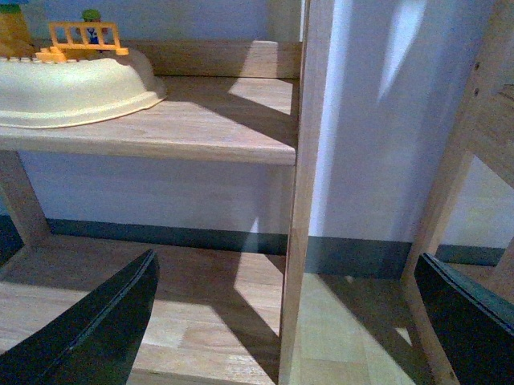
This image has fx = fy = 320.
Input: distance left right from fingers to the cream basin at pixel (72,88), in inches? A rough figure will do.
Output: left by 7 inches
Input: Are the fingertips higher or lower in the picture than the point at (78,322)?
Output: higher
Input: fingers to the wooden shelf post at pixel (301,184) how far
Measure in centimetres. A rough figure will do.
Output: about 19 centimetres
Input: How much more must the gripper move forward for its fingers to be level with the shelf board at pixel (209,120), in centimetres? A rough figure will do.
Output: about 25 centimetres
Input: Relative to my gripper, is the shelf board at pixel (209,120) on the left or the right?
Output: left
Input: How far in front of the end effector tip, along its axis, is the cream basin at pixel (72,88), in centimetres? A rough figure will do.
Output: about 24 centimetres
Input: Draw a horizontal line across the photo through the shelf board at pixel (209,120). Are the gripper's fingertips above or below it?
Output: below
